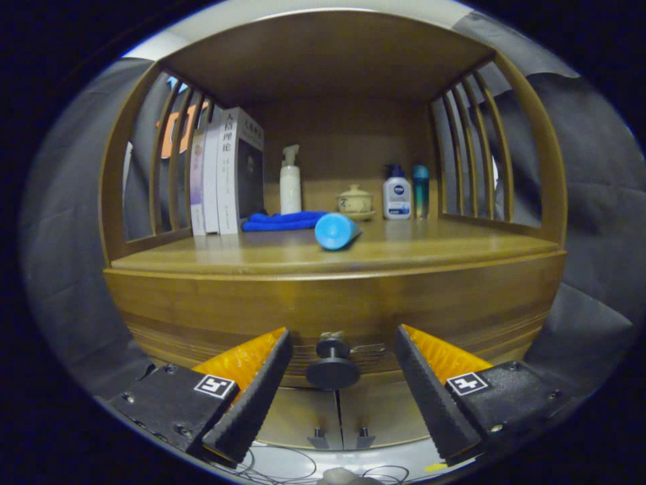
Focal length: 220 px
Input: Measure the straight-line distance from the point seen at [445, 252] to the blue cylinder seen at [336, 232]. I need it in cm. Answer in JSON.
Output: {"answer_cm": 9.1}
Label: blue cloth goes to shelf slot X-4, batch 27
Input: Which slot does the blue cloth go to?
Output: The blue cloth goes to shelf slot X-4.
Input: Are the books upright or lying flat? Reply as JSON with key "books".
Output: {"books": "upright"}
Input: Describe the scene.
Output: A wooden cabinet with slatted sides has an open shelf holding books, a blue cloth, several bottles, a lidded cup and a blue cylindrical item. Below the shelf is a drawer front with a dark round knob. Two gripper fingers with orange and black parts reach in from the bottom.
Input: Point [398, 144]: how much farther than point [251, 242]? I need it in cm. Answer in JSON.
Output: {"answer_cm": 18.6}
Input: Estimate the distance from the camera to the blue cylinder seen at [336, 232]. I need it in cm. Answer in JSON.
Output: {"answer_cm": 18.1}
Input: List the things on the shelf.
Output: Books, blue cloth, bottles, lidded cup, blue cylindrical item
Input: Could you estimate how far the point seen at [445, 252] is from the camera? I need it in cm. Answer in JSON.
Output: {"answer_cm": 15.2}
